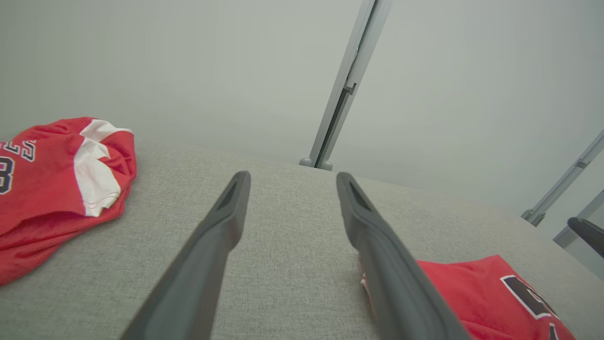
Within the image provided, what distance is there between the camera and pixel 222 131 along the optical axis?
2.226 feet

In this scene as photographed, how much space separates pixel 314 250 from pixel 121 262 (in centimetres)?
18.4

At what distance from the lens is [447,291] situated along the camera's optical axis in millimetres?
204

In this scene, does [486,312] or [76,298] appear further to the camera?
[486,312]

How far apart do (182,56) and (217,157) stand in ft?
1.143

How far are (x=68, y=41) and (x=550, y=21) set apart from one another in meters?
1.297

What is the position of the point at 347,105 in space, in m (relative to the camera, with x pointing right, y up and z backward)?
(0.137, 0.171, -0.693)

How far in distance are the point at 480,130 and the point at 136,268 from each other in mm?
990

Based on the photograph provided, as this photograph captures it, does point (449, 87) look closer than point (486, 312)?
No

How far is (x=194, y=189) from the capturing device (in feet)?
0.983

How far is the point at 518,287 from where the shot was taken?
224mm

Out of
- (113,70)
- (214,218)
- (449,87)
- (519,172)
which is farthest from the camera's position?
(519,172)

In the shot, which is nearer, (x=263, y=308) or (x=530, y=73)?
(x=263, y=308)

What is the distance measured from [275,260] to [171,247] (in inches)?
4.02

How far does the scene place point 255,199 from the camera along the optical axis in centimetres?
31.2

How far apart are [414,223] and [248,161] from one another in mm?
291

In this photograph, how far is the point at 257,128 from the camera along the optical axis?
2.255ft

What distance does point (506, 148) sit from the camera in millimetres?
842

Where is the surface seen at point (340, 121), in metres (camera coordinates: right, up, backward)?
(0.121, 0.128, -0.718)

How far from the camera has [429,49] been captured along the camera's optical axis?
639 millimetres

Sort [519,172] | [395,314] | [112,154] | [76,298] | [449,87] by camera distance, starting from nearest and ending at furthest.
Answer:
[395,314]
[76,298]
[112,154]
[449,87]
[519,172]

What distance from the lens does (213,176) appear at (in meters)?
0.336

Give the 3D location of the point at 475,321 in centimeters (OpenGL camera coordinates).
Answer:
(14.9, -13.7, -19.1)
